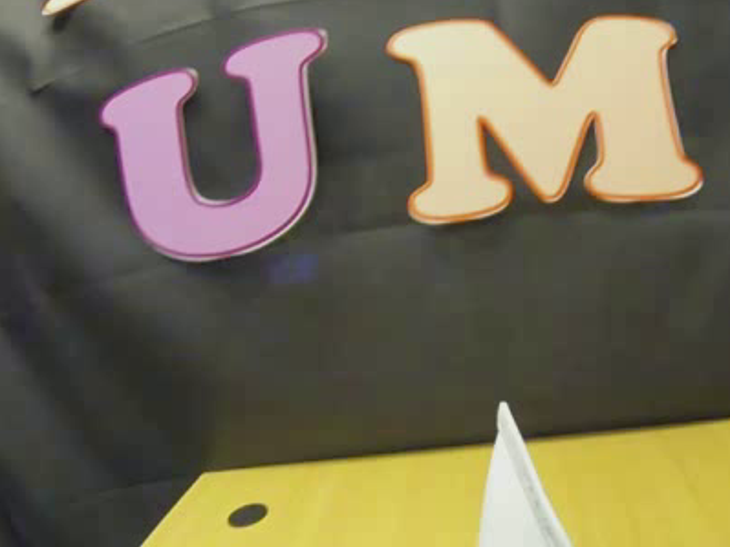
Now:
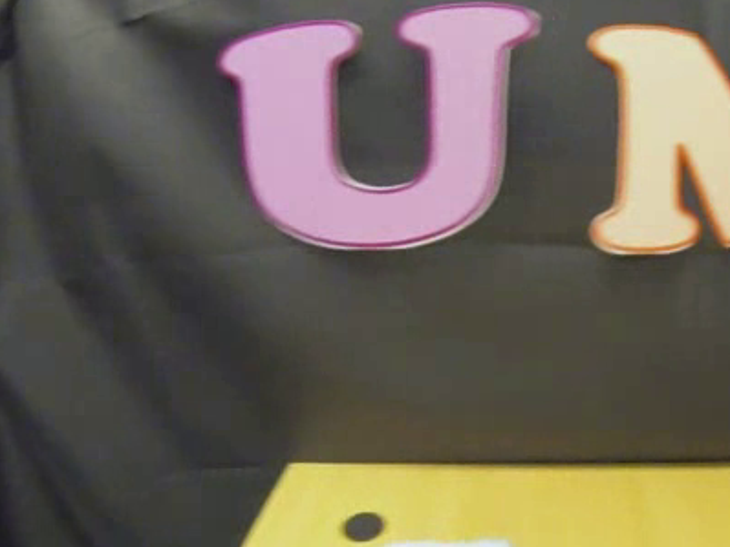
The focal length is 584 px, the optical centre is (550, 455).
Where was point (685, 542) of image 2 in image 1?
[553, 504]
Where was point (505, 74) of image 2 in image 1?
[307, 86]
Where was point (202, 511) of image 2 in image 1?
[129, 524]
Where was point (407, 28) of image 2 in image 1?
[230, 64]
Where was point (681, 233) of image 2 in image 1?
[495, 196]
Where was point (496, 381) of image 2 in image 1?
[357, 367]
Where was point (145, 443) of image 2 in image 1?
[75, 460]
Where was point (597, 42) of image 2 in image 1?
[393, 45]
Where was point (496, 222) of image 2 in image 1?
[325, 214]
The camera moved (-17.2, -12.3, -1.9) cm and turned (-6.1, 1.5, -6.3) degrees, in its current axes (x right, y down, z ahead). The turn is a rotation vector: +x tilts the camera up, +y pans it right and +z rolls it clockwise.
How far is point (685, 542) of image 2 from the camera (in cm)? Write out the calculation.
Match in image 1: (553, 504)
Lens distortion: too large to triangulate
Estimated depth: about 65.8 cm
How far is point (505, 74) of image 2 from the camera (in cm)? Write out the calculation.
Match in image 1: (307, 86)
Lens distortion: too large to triangulate
Estimated depth: about 44.3 cm
